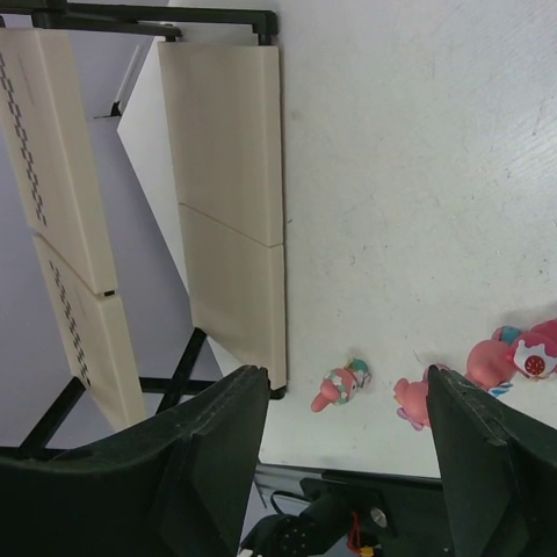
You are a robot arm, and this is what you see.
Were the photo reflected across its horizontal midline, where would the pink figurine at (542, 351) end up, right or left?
right
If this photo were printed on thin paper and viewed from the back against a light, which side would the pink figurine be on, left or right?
left
